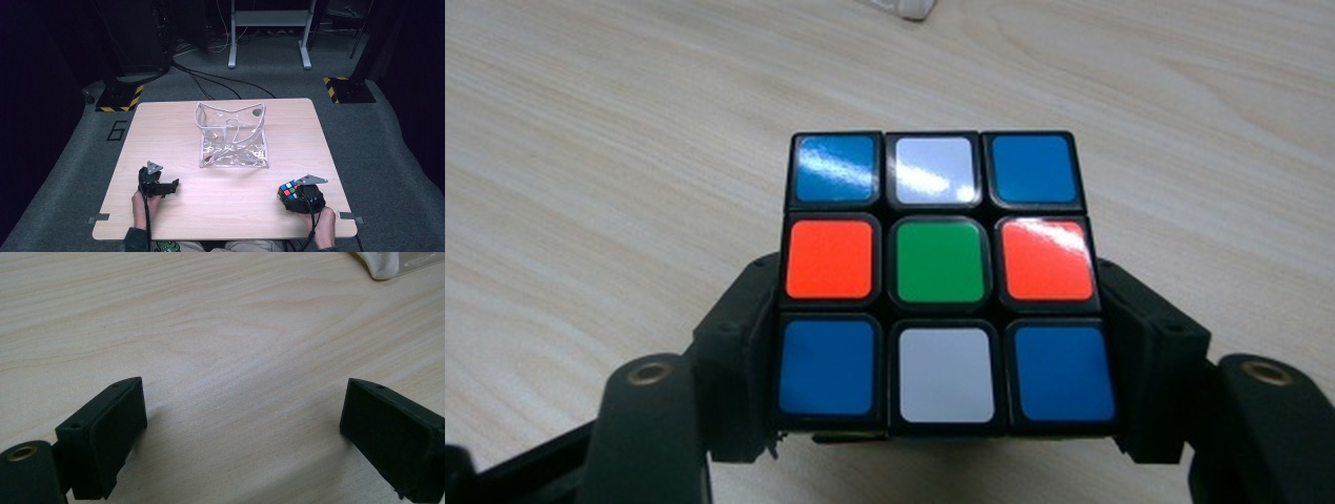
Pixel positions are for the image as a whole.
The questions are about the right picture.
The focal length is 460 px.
Need depth of the puzzle cube near (946, 282) from the camera.
A: 14.5 centimeters B: 4.8 centimeters C: 25.1 centimeters D: 8.4 centimeters
D
Which one is farther, camera-wise: pixel (526, 233) or pixel (971, 416)?
A: pixel (526, 233) B: pixel (971, 416)
A
Work out whether pixel (760, 240) or pixel (962, 34) is the more distant one.
A: pixel (760, 240) B: pixel (962, 34)
B
Can you tell me which is farther away, pixel (526, 59) or pixel (526, 295)?
A: pixel (526, 295) B: pixel (526, 59)
B
Depth of pixel (532, 28) from the viewer?
A: 18.9 centimeters B: 8.6 centimeters
A
